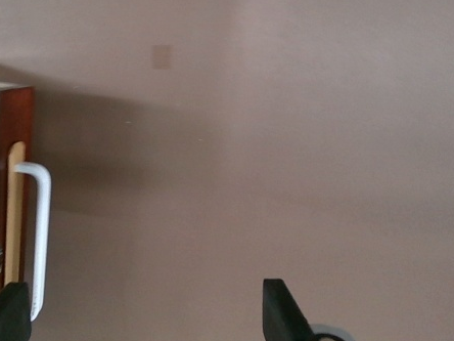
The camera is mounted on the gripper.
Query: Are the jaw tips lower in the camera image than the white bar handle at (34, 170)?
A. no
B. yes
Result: B
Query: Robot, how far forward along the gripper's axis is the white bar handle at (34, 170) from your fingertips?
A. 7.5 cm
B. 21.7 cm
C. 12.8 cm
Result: B
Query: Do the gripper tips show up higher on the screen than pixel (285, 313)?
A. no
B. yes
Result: B
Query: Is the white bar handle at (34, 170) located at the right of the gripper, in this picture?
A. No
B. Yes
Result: A
